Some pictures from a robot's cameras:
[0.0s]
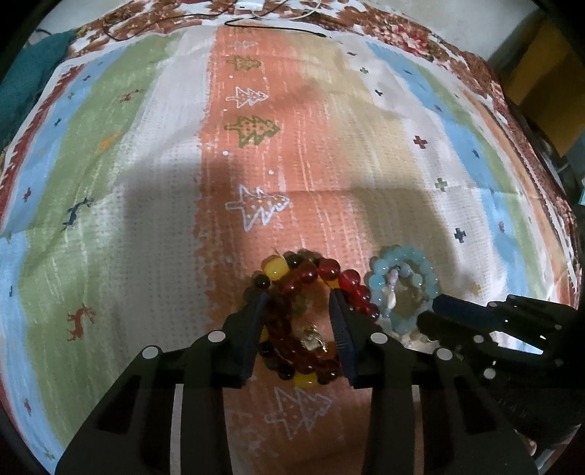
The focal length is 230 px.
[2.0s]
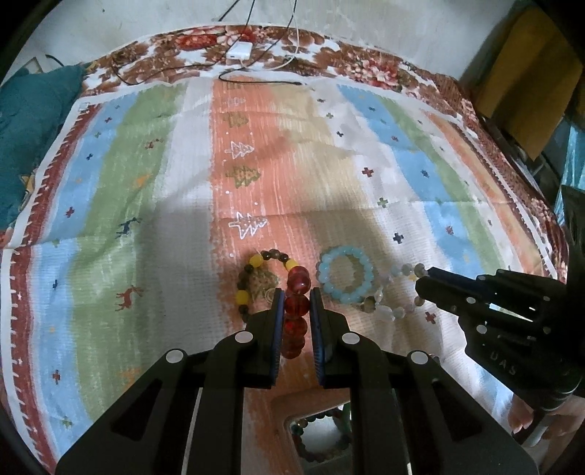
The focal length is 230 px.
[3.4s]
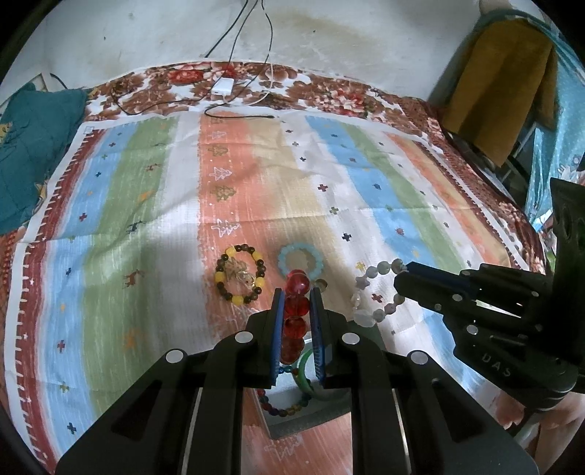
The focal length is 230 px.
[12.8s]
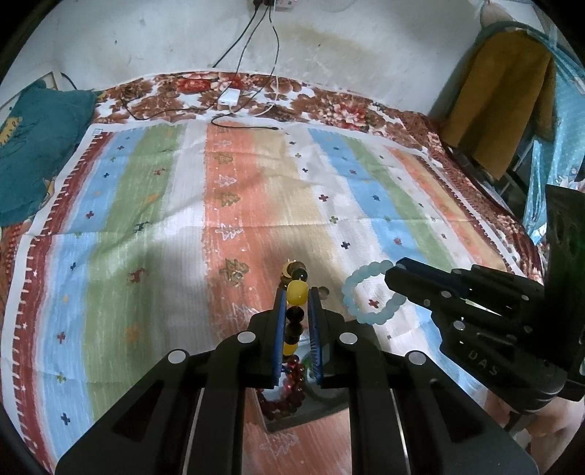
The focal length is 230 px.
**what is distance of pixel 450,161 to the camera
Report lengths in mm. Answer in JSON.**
{"result_mm": 931}

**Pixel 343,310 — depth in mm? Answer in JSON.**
{"result_mm": 308}

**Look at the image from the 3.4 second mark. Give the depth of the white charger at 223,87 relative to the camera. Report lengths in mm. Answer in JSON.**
{"result_mm": 614}

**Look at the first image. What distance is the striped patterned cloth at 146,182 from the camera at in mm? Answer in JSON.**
{"result_mm": 129}

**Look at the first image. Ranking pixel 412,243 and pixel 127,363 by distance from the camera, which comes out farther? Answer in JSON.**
{"result": "pixel 412,243"}

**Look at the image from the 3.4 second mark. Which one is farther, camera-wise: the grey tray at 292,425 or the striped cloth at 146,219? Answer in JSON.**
{"result": "striped cloth"}

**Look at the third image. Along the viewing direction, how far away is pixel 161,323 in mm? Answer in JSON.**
{"result_mm": 218}

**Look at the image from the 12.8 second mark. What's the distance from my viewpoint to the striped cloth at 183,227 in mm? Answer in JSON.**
{"result_mm": 319}

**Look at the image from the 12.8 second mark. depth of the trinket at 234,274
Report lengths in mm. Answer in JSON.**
{"result_mm": 298}

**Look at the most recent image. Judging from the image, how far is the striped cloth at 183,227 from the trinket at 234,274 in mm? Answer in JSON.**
{"result_mm": 115}

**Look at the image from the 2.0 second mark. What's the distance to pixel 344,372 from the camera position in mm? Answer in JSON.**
{"result_mm": 65}

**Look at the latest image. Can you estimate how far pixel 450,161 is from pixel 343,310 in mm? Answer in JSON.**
{"result_mm": 1102}

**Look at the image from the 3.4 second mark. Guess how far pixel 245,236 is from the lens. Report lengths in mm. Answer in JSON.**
{"result_mm": 326}

